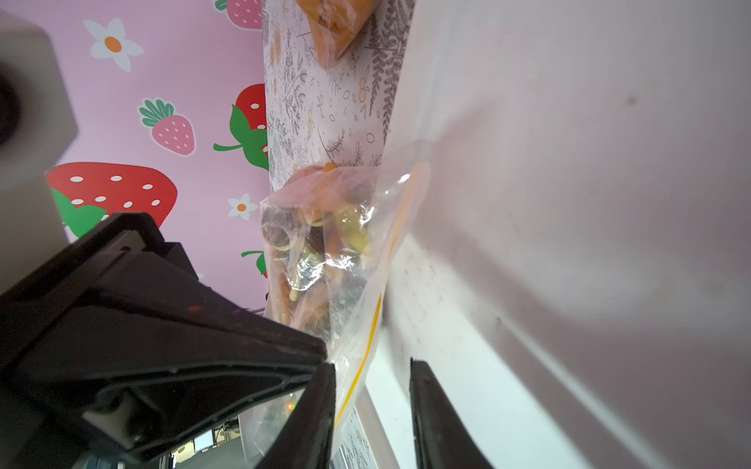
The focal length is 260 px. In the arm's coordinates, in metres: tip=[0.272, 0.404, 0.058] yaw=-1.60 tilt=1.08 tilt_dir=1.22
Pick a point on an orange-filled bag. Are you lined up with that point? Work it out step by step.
Orange-filled bag: pixel (337, 28)
Going straight down, the gripper lands at: (456, 345)
Gap right in the picture ≈ -0.074 m
Gap up in the picture ≈ 0.142 m
Picture right, in the arm's axes = (cos(yaw), sin(yaw)) = (cos(-1.60), sin(-1.60)) = (-0.029, -1.000)
Picture up, in the arm's axes = (-sin(yaw), cos(yaw)) = (1.000, -0.029)
Move = gap right · picture right + gap up · picture up = -0.074 · (-0.029, -1.000) + 0.142 · (1.000, -0.029) = (0.144, 0.070) m
New position = tip + move = (0.272, 0.404) + (0.144, 0.070) = (0.416, 0.474) m
Length of the move = √(0.144² + 0.070²) = 0.160 m
Lined up (within 0.02 m)? 0.160 ≥ 0.02, so no
